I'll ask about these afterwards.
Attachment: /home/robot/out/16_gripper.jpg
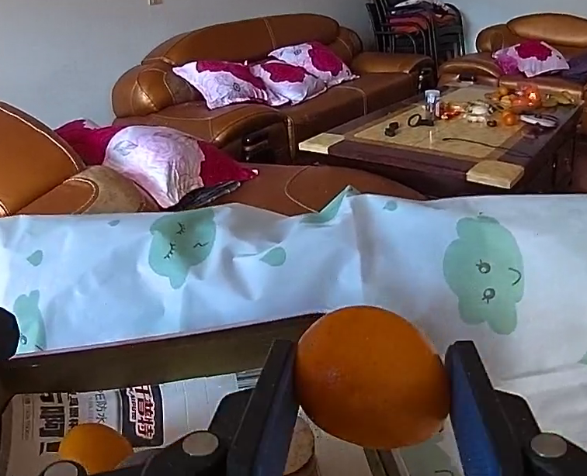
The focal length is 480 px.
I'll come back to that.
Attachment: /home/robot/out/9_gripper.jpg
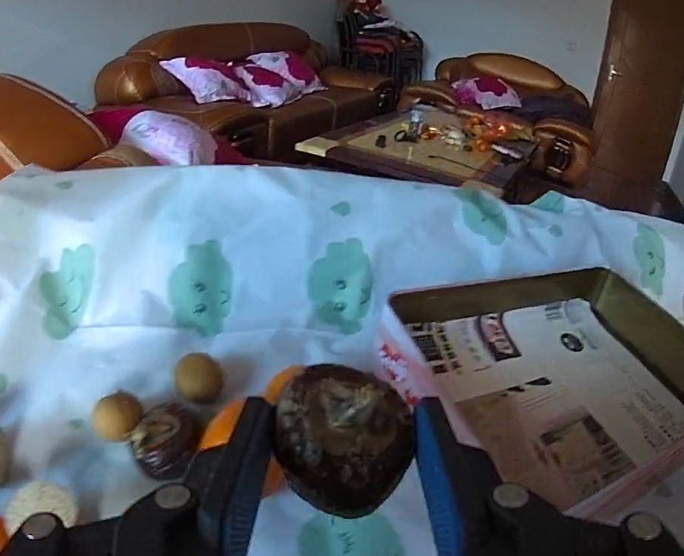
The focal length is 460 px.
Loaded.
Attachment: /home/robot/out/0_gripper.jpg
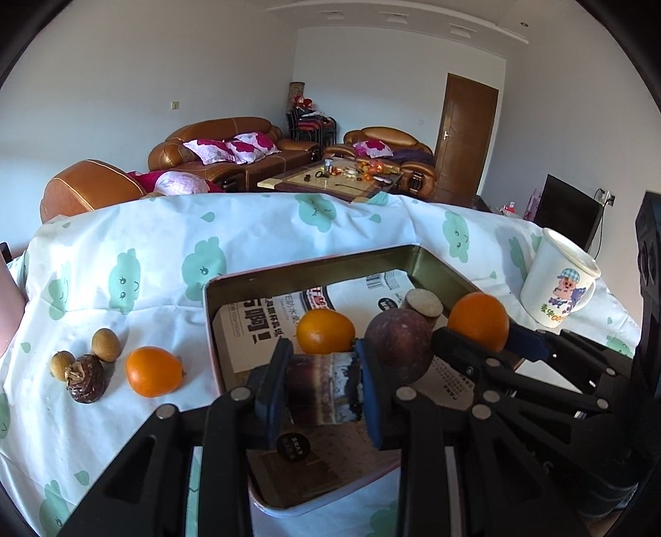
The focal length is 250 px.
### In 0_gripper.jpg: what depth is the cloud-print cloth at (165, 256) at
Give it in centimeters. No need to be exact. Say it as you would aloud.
twenty-one centimetres

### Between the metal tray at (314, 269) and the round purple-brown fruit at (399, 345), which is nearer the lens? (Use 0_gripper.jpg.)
the round purple-brown fruit

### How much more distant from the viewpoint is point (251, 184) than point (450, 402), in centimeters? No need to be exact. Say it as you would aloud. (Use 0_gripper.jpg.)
one hundred ninety-eight centimetres

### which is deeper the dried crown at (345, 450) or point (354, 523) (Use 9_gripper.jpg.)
point (354, 523)

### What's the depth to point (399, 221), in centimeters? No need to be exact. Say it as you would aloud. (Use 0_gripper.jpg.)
twenty-six centimetres

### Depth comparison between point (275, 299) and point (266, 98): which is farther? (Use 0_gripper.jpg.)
point (266, 98)

